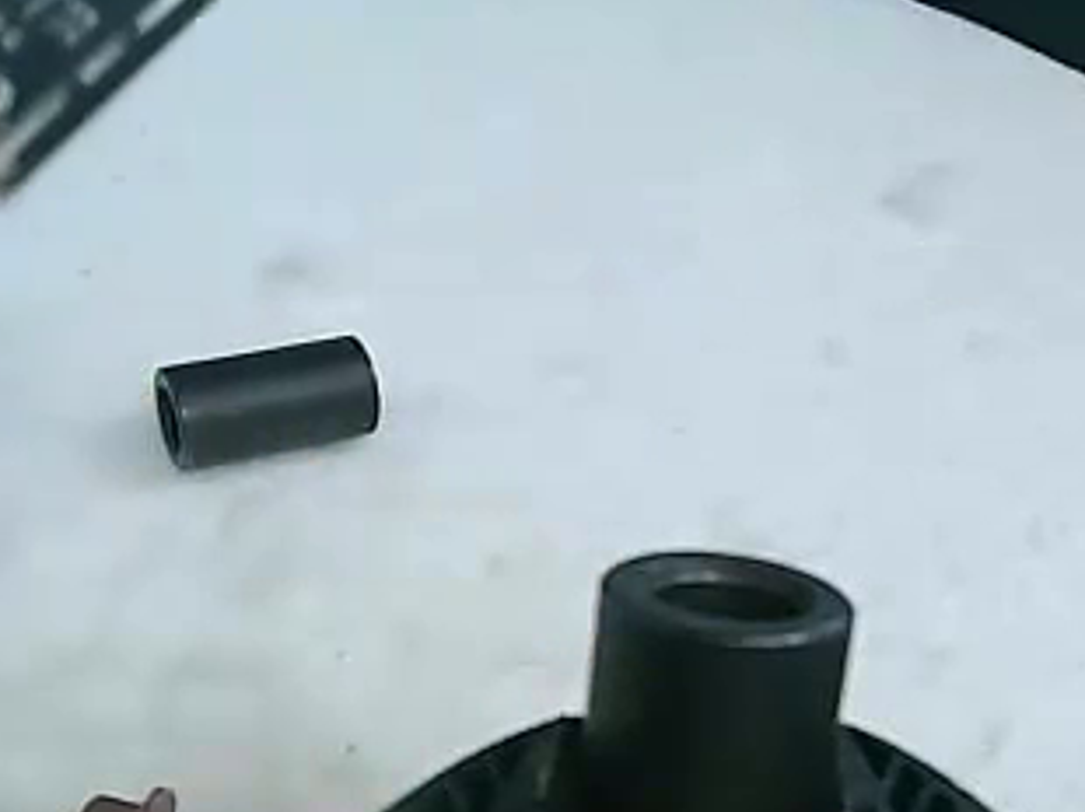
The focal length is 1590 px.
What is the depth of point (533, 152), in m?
0.358
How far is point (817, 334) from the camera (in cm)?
33.1
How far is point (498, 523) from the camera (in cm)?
27.6
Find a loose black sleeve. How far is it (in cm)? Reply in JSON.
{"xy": [264, 404], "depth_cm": 26.1}
